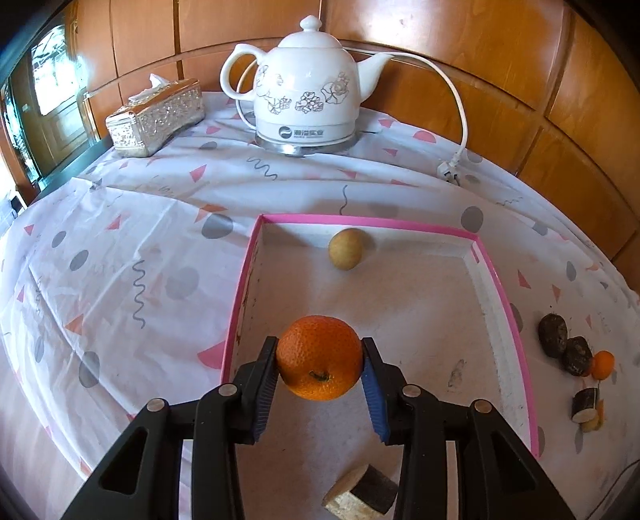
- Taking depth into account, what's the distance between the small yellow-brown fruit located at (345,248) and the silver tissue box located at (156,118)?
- 398 millimetres
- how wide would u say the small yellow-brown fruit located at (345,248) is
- 27 millimetres
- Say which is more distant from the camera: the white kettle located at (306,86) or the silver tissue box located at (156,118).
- the silver tissue box
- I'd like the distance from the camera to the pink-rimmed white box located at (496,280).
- 158 millimetres
